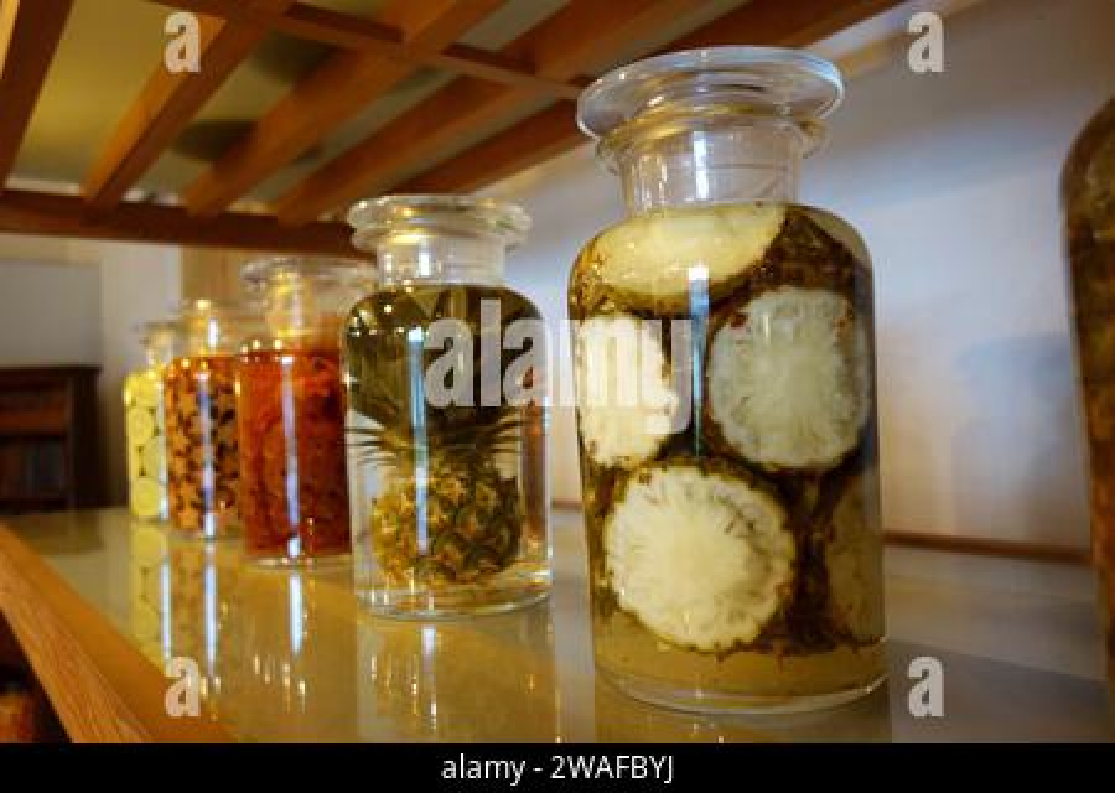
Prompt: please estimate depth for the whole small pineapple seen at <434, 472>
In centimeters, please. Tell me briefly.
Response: It's 69.7 centimetres away.

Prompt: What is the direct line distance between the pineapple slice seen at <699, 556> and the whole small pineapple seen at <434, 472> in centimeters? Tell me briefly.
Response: 24.8 centimetres or so.

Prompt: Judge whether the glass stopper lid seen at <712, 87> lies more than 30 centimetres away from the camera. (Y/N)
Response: Y.

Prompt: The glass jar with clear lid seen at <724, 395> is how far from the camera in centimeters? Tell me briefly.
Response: 49.6 centimetres, roughly.

